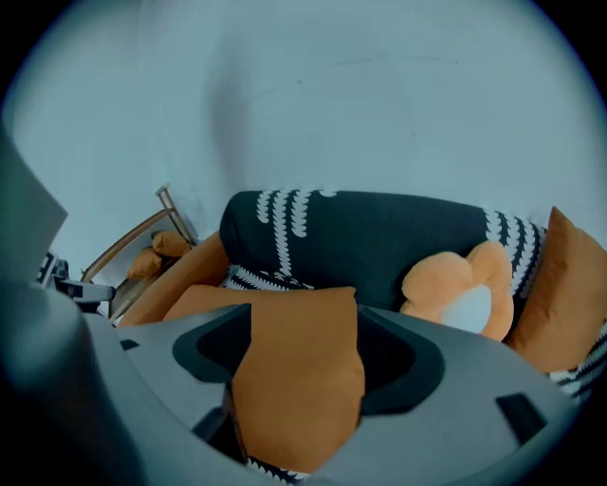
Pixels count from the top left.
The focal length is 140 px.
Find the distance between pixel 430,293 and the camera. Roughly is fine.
19 cm

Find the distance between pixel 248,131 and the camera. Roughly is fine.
34 cm

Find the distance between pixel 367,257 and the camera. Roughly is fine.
30 cm

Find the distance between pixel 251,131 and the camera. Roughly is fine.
34 cm

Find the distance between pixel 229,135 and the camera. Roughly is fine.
37 cm

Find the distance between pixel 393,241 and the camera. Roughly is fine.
26 cm

